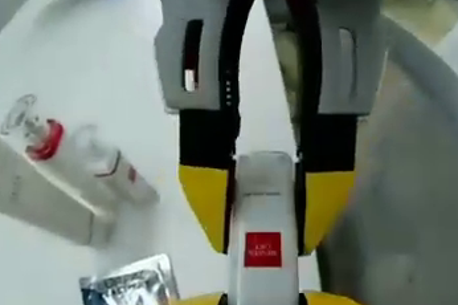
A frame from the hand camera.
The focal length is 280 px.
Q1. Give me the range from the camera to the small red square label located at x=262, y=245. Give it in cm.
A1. Around 11.3 centimeters

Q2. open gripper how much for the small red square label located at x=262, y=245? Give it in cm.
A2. Around 1.5 centimeters

